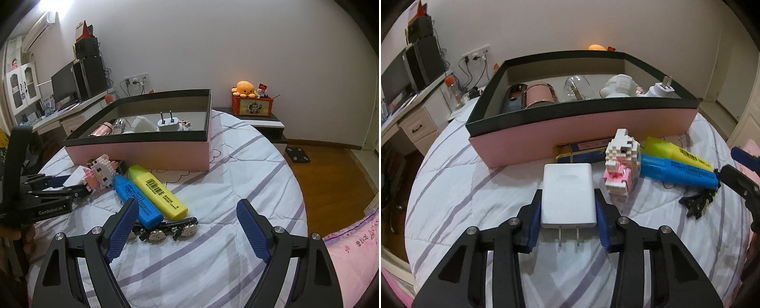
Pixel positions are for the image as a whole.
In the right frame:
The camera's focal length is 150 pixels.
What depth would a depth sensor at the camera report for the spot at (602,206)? 92 mm
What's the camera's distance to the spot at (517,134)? 119 mm
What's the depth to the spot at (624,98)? 113 mm
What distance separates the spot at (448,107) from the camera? 752 mm
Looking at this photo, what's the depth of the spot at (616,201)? 115 mm
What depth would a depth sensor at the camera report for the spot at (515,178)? 133 mm
